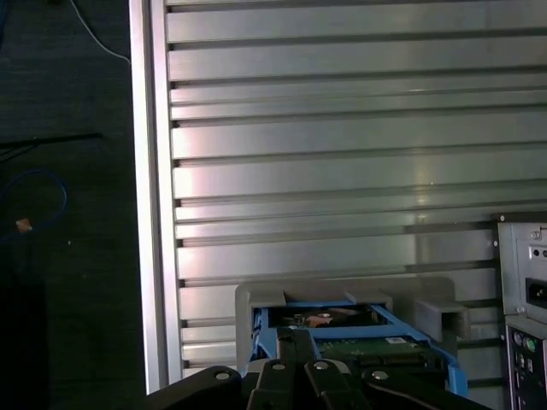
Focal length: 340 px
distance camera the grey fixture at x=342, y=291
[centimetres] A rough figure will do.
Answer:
Approximately 33 centimetres.
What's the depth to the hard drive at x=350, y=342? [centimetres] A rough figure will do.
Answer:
Approximately 21 centimetres.
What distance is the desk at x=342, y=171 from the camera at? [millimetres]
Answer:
It's 341 millimetres away.
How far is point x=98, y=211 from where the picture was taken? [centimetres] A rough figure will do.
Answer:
The depth is 115 centimetres.
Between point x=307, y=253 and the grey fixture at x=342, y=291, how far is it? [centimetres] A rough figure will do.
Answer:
Looks like 5 centimetres.
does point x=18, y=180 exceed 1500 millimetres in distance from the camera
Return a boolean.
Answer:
False
